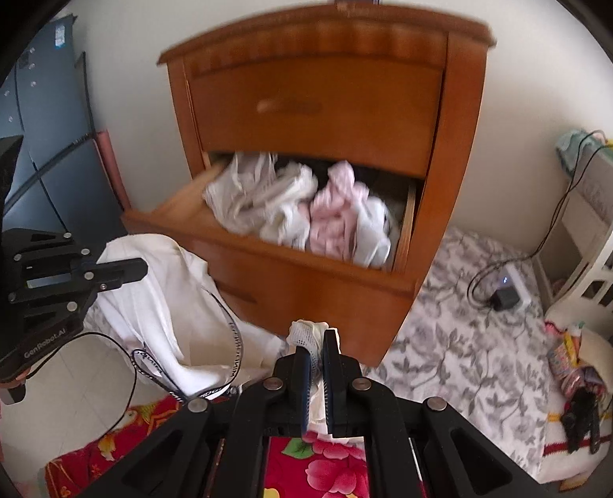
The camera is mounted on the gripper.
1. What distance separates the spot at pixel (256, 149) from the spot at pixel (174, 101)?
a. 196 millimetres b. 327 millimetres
a
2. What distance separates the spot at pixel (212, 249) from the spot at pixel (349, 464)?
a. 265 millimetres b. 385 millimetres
a
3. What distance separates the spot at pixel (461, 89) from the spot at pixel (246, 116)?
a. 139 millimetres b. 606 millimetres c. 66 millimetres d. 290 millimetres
d
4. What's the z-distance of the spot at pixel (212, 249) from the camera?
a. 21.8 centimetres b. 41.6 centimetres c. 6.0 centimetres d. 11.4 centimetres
a
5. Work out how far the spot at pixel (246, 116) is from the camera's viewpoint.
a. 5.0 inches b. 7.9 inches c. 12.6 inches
c
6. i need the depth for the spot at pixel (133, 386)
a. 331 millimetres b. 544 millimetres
a
